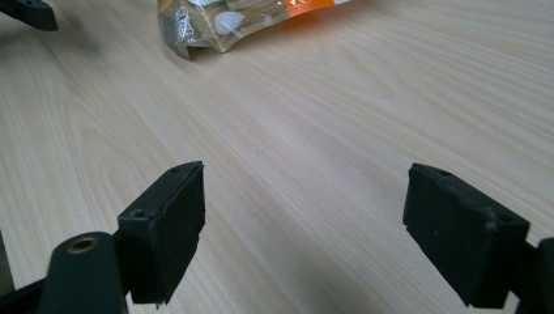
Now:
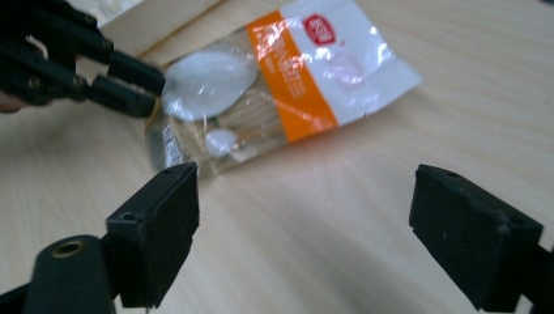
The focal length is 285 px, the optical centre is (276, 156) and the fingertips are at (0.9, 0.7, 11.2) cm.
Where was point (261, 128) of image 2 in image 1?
[265, 10]
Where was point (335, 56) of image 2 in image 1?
out of view
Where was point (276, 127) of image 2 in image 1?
[277, 9]
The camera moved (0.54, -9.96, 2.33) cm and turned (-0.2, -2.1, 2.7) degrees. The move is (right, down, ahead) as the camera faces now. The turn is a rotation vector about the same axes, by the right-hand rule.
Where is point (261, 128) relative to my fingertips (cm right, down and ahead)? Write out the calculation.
In image 1: (265, 10)
Lens distortion: small
Corrected for the turn = (265, 10) rotated by (0.2, 2.1, -2.7) degrees = (269, 9)
Shift in y = 9 - 128 = -119 px
Pixels from centre = 9 - 156 = -147 px
Depth = (focal length * move down - pixels from centre * move ahead) / shift = (285 * (-9.96) - (-147) * 2.33) / (-119) = (-2838.6 - (-342.51)) / (-119) = -2496.09 / (-119) = 21.0 cm
Right of the camera = (x - centre x) * depth / focal length = (261 - 276) * 21.0 / 285 = -1.1 cm
Down from the camera = (y - centre y) * depth / focal length = (128 - 156) * 21.0 / 285 = -2.1 cm
Offset = (right, down, depth) - fingertips = (-1.1, -2.1, 21.0) - (0.9, 0.7, 11.2) = (-2.0, -2.8, 9.8) cm
Is that point where the fingertips would close? no
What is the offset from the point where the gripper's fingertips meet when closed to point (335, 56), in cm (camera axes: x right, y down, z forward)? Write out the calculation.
In image 1: out of view, so can't triangulate
Depth: about 23.2 cm
Right of the camera = (x - centre x) * depth / focal length = (335 - 276) * 23.2 / 285 = 4.8 cm
Down from the camera = (y - centre y) * depth / focal length = (56 - 156) * 23.2 / 285 = -8.1 cm
Offset = (right, down, depth) - fingertips = (4.8, -8.1, 23.2) - (0.9, 0.7, 11.2) = (3.9, -8.8, 12.0) cm
Is that point where the fingertips would close? no
